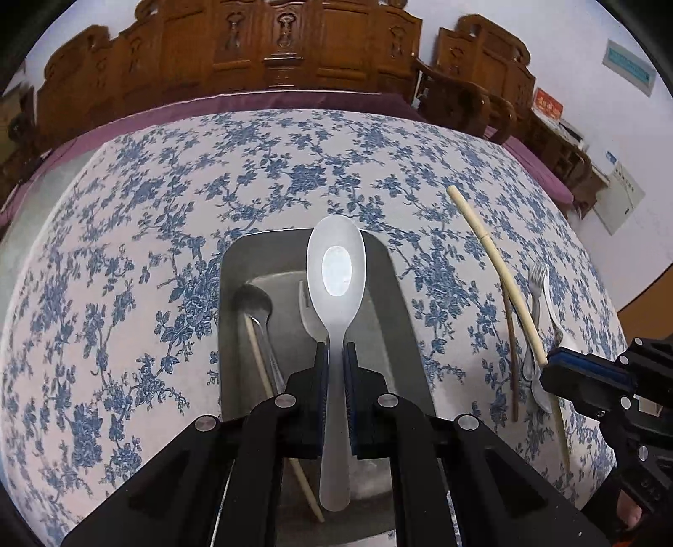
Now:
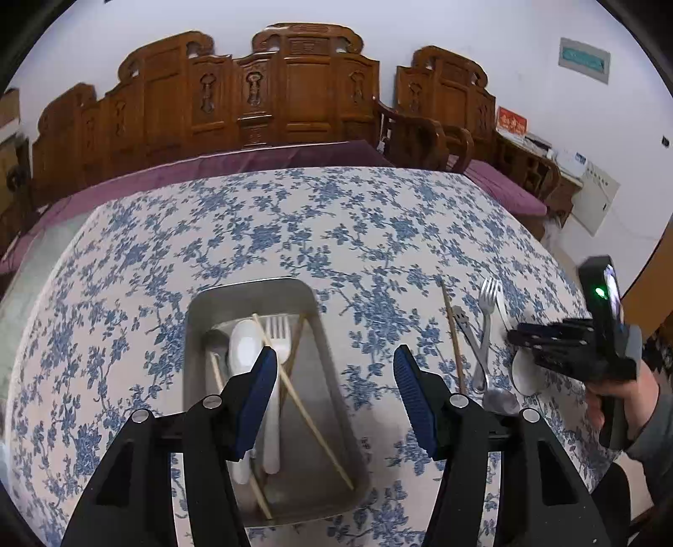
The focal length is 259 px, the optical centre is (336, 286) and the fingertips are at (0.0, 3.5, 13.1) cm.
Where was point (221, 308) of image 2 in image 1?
[258, 258]
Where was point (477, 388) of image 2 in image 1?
[527, 375]
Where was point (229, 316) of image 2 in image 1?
[267, 269]
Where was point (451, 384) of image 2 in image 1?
[505, 368]
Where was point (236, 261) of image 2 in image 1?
[273, 202]
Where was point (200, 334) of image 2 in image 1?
[232, 290]
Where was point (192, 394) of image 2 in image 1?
[225, 370]
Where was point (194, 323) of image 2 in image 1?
[227, 275]
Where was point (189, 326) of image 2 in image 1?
[222, 279]
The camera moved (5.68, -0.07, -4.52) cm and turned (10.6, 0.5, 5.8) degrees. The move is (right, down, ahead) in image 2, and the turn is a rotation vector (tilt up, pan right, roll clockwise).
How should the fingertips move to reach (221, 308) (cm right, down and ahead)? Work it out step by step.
Same point in image 1: (258, 258)
Lens distortion: too large to triangulate
Depth by eye ≈ 24.6 cm
Right of the camera ≈ -11.8 cm
Down from the camera ≈ 2.2 cm
Offset = (right, down, depth) - fingertips = (-11.8, 2.2, 24.6) - (0.0, 3.5, 13.1) = (-11.8, -1.3, 11.5) cm
If I closed now, would that point be between the fingertips? no
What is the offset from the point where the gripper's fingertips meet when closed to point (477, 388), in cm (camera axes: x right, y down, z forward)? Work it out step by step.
Same point in image 1: (527, 375)
Lens distortion: too large to triangulate
Depth by eye ≈ 23.5 cm
Right of the camera ≈ 15.4 cm
Down from the camera ≈ 11.1 cm
Offset = (right, down, depth) - fingertips = (15.4, 11.1, 23.5) - (0.0, 3.5, 13.1) = (15.4, 7.6, 10.4) cm
If I closed now, would that point be between the fingertips? no
